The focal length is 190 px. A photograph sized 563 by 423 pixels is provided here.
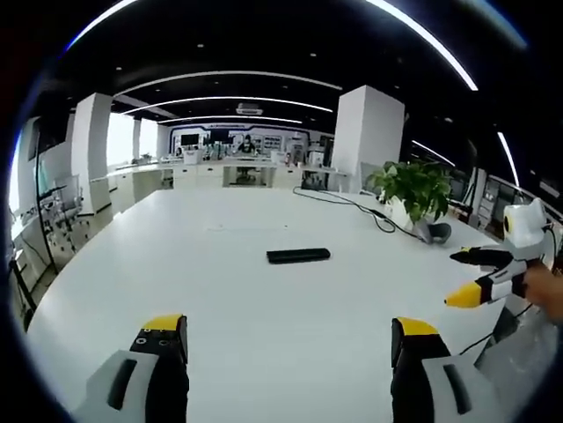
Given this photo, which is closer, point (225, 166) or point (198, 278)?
point (198, 278)

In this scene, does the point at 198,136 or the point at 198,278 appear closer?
the point at 198,278

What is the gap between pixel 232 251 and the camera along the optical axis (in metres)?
0.421

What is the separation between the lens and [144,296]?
23.7 centimetres

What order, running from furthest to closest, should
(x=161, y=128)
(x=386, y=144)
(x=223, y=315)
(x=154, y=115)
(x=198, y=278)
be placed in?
(x=161, y=128) → (x=154, y=115) → (x=386, y=144) → (x=198, y=278) → (x=223, y=315)

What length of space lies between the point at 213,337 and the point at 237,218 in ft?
1.448

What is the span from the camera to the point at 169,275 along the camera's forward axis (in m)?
0.305

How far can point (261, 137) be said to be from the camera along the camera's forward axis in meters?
4.815

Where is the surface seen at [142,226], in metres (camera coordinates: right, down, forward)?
(-0.489, 0.002, 0.463)

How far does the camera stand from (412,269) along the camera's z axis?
1.363ft

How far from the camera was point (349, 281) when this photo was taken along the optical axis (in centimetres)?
36.2

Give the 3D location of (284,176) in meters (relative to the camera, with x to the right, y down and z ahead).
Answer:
(-0.107, -0.738, 2.721)

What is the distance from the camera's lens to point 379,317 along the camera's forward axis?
0.269 metres

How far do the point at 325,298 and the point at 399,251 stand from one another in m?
0.340

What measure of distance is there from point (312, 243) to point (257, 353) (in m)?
0.340

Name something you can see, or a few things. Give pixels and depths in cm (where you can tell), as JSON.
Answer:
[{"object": "black remote control", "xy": [299, 256], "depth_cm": 42.4}, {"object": "potted plant", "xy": [414, 189], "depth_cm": 59.7}, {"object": "black cable", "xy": [352, 204]}, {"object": "white table", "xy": [220, 291], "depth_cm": 29.8}]

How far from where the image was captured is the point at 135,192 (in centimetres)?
211.4

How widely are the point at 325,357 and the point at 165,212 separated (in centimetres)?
69.4
